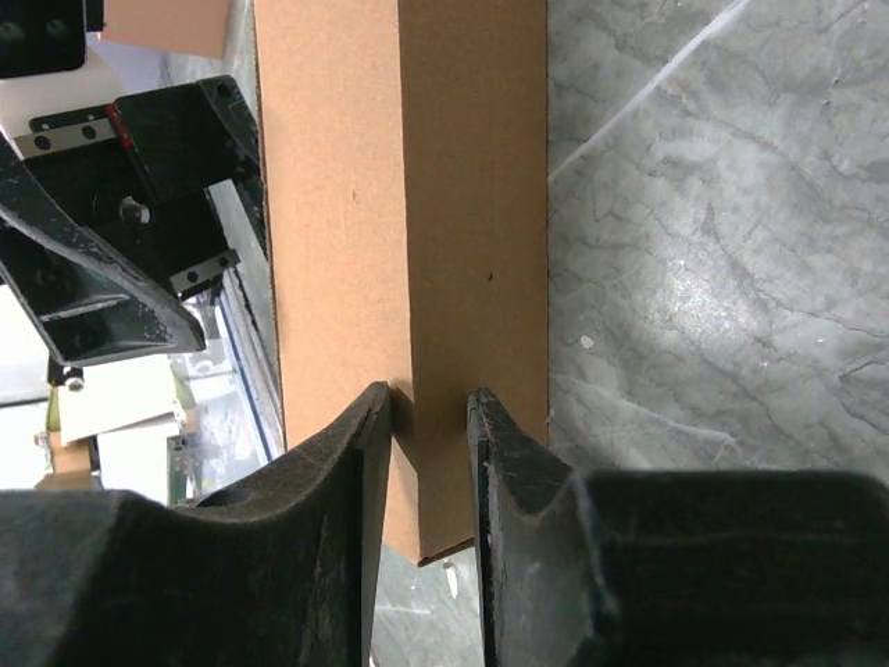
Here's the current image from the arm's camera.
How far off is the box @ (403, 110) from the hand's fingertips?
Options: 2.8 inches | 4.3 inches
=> 2.8 inches
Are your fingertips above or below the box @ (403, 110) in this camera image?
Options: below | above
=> below
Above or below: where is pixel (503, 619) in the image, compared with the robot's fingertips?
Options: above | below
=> below
